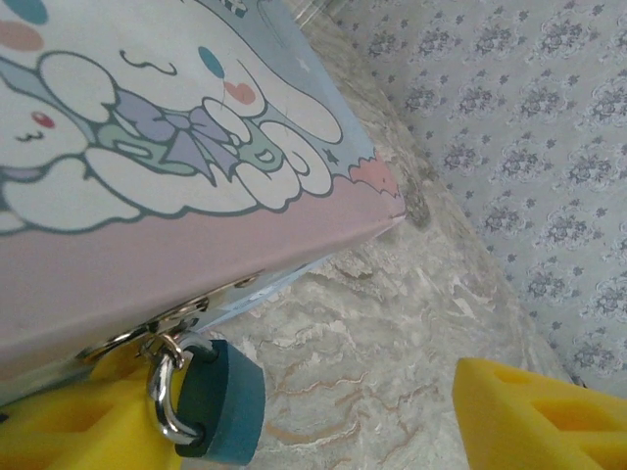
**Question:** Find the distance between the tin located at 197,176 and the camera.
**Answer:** 2.4 inches

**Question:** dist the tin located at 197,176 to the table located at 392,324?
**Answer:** 7.7 inches

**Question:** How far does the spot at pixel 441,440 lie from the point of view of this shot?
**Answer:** 8.2 inches

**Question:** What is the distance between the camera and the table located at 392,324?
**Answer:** 9.2 inches

